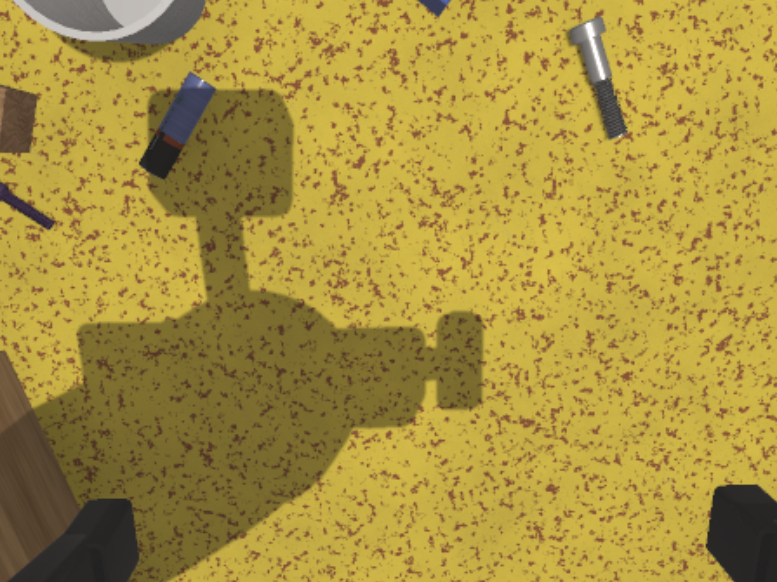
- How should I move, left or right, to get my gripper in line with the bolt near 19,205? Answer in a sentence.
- Horizontally, the bolt near 19,205 is offset from the gripper to the left.
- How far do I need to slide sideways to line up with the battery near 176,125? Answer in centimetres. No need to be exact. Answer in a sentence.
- Measured sideways from the fingers, the position of the battery near 176,125 is 10 centimetres to the left.
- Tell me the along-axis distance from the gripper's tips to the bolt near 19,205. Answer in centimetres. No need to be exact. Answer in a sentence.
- Depth-wise, along the approach, the bolt near 19,205 lies in front of the fingers by 25 centimetres.
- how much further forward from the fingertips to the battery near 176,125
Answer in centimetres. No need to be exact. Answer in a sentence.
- The approach-axis offset between the TCP and the battery near 176,125 is 24 centimetres.
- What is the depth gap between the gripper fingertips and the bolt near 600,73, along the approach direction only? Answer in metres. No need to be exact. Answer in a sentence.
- Along where the gripper points, the separation between its tips and the bolt near 600,73 is 0.25 metres.
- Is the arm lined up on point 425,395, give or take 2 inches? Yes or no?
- No
